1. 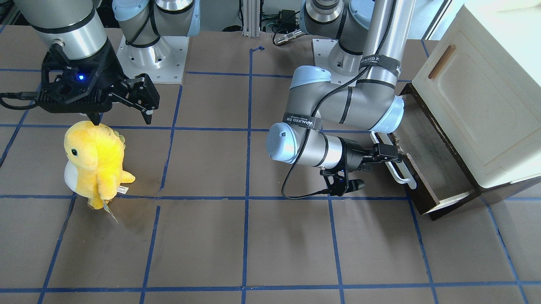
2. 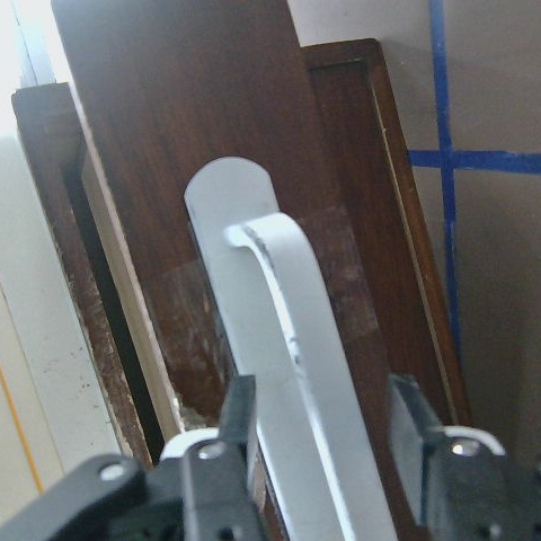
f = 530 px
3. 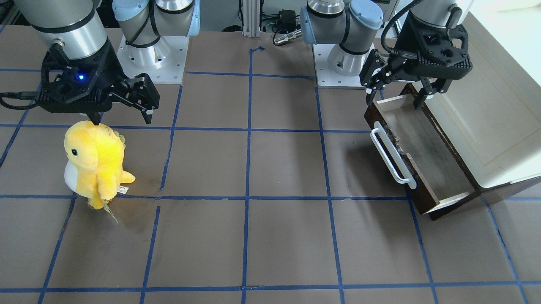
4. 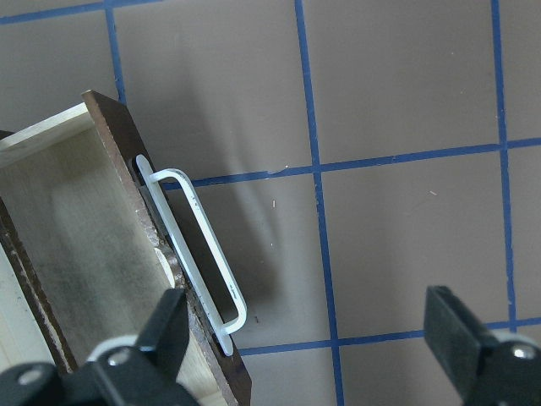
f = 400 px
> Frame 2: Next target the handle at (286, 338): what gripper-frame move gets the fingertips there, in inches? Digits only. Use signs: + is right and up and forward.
-0.4, 0.9, -0.5
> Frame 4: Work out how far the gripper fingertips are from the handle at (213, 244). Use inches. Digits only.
8.4
